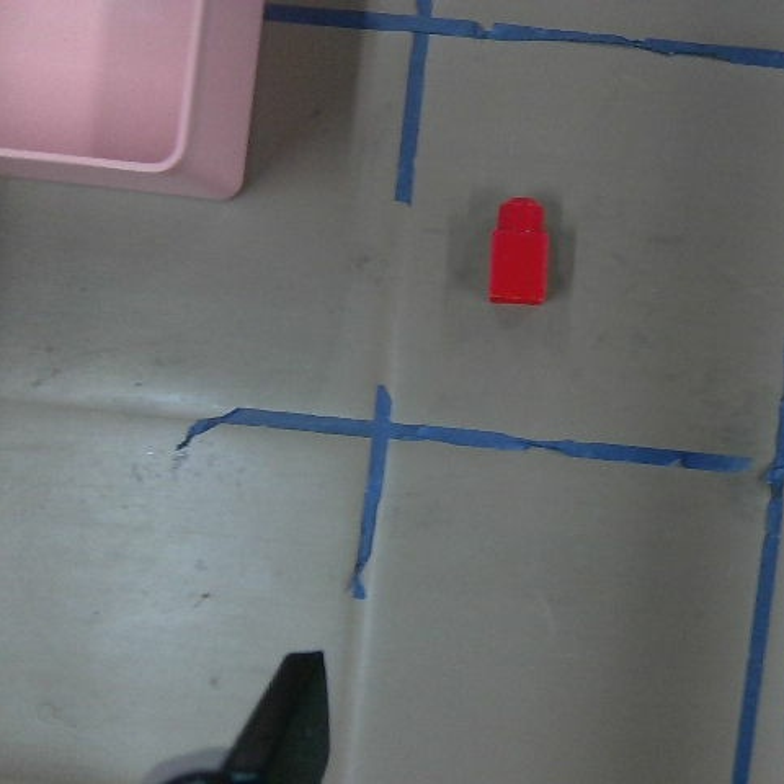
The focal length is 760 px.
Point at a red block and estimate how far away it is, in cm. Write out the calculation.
Position in the image: (518, 240)
Opposite edges: (519, 198), (519, 302)
Span in the image = 302 - 198 = 104 px
Real span ≈ 5.9 cm
Depth = focal length · real span / span in the image = 760 · 5.9 / 104 = 43.1 cm
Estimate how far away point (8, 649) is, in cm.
45.9
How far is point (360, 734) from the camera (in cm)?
45.8
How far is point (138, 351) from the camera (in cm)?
45.2
